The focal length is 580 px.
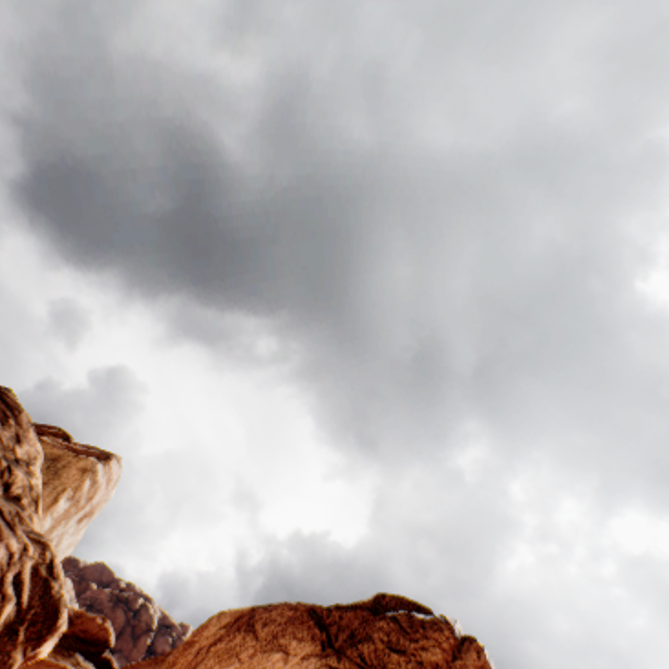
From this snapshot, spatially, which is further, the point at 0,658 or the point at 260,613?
the point at 260,613

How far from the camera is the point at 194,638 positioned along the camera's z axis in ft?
108

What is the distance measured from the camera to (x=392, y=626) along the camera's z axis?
3191cm

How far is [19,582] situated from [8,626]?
47.3 inches

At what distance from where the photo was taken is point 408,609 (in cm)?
3666

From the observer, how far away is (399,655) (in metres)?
29.3

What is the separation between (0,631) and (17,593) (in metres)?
1.08

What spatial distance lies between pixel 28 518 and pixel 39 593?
276cm

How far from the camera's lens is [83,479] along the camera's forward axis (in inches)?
1353

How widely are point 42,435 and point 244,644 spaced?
62.9 feet

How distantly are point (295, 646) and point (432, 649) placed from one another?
7378 millimetres

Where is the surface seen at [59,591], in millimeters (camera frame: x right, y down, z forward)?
(-8672, 8211, 18078)

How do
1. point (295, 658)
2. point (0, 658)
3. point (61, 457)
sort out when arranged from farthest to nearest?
point (61, 457) > point (295, 658) > point (0, 658)

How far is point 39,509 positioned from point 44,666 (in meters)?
23.8

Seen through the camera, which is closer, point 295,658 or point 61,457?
point 295,658

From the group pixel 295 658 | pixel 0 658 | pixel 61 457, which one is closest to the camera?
pixel 0 658

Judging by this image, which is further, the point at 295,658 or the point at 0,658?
the point at 295,658

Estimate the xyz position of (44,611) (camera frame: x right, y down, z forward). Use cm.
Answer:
(-879, 851, 1735)

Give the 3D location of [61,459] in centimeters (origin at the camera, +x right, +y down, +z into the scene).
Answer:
(-1591, 752, 3398)

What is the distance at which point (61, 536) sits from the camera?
35.8 meters

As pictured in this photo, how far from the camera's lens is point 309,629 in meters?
32.0

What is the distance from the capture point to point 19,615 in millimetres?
16627

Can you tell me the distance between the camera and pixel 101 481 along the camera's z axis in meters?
35.8
